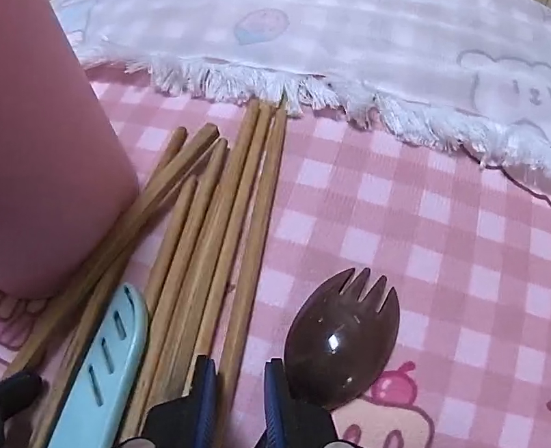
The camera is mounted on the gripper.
<question>depth of the point at (273, 135) relative to the point at (63, 375), how much more
Give it in cm. Digits only.</question>
<answer>4.8</answer>
<question>Quick one: depth of the point at (439, 418) (cm)? Digits only.</question>
<answer>11.7</answer>
<question>How far does the point at (12, 24) lie from the point of view of this shot (cm)? Digits only.</question>
<answer>7.7</answer>
<question>Is the point at (83, 76) more in the foreground than the point at (378, 85)? Write 1 for yes and 0 for no.</question>
<answer>1</answer>
